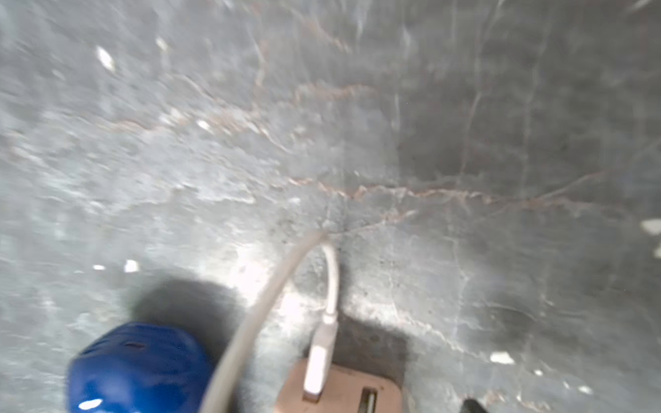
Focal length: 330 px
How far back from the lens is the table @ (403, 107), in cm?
I'd estimate 9.2 cm.
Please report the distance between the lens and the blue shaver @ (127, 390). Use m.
0.109 m.
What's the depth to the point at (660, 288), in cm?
Roughly 8.7 cm.
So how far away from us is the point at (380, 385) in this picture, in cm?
Around 11.1 cm.
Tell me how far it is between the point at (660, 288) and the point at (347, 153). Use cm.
approx 9.5 cm
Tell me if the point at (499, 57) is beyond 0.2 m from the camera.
No
